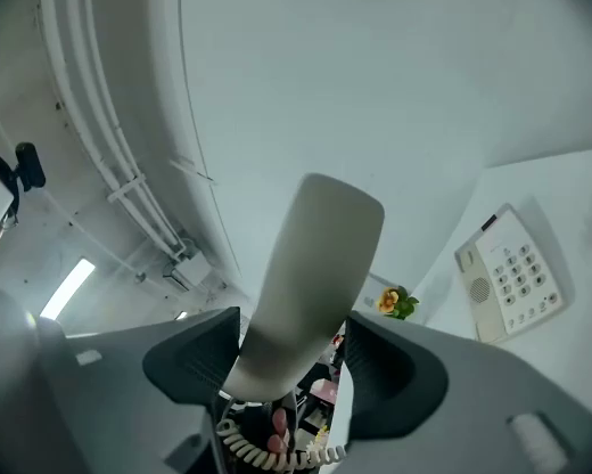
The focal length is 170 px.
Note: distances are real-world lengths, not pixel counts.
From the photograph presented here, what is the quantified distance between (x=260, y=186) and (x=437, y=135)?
2.845ft

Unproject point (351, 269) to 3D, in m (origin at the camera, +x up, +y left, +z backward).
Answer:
(-0.016, -0.026, -0.079)

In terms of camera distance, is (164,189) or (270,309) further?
(164,189)

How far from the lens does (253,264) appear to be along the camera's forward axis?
2154mm

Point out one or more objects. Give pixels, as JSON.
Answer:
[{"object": "springy coiled cord", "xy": [268, 462]}]

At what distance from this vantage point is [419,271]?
781mm

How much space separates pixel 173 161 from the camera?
1266 mm

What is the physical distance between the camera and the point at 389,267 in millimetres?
881

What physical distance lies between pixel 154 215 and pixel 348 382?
2.078 metres

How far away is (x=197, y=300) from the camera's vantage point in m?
4.029

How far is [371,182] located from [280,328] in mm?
649

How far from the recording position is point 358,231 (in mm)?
77

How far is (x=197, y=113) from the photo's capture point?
76.3cm

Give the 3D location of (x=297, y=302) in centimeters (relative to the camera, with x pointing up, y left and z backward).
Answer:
(-3.2, -0.1, -8.2)

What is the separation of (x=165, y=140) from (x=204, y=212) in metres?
0.845

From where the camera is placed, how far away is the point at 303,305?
8.2 centimetres

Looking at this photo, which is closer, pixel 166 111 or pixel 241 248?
pixel 166 111

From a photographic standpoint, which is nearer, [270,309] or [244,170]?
[270,309]
